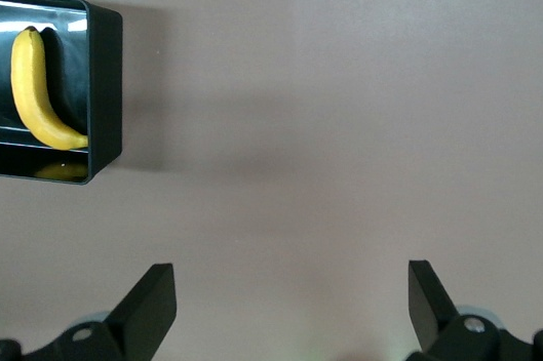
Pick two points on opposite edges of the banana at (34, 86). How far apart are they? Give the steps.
Actual span ~ 16.2 cm
Edges: (14, 41), (63, 149)
Apparent span = sqrt((63 - 14)**2 + (149 - 41)**2) = 119 px
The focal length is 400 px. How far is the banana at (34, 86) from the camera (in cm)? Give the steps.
Depth = focal length * actual span / apparent span = 400 * 16.2 / 119 = 54.5 cm
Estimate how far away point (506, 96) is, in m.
0.583
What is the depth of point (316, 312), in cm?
66.7
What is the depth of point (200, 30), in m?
0.577
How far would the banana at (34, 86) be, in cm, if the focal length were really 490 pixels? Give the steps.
Depth = focal length * actual span / apparent span = 490 * 16.2 / 119 = 66.7 cm
